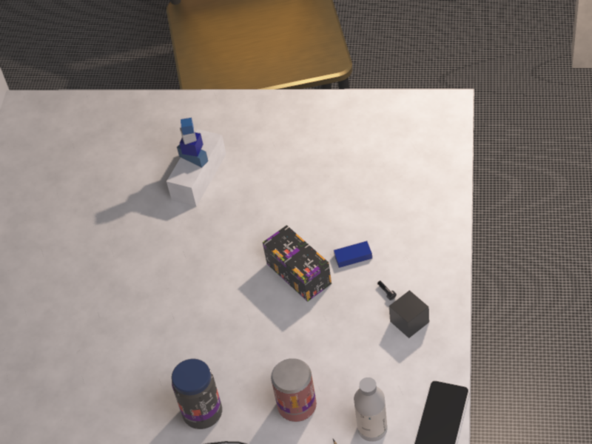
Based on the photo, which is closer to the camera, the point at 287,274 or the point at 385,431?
the point at 385,431

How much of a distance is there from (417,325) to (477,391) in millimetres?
709

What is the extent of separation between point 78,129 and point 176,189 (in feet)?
1.14

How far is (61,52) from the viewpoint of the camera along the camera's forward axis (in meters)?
3.95

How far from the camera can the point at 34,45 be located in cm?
398.2

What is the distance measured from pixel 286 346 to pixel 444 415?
34.0 centimetres

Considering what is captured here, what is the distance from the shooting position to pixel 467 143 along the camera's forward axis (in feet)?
8.81

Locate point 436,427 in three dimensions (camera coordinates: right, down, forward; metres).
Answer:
(0.257, 0.374, 2.251)

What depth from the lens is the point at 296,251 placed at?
8.051ft

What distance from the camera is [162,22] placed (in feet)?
13.09

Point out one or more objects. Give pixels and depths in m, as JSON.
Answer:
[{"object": "block", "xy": [409, 314], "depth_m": 2.357}, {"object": "bottle", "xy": [370, 411], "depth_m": 2.172}]

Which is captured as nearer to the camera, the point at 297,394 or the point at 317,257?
the point at 297,394

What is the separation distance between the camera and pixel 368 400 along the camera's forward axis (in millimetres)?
2163

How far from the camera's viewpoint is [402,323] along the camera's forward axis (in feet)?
7.77

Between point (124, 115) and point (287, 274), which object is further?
point (124, 115)

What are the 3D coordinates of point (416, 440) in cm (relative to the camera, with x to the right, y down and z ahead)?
(21.9, 39.6, 223.8)

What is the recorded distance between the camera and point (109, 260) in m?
2.58

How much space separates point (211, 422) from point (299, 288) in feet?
1.09
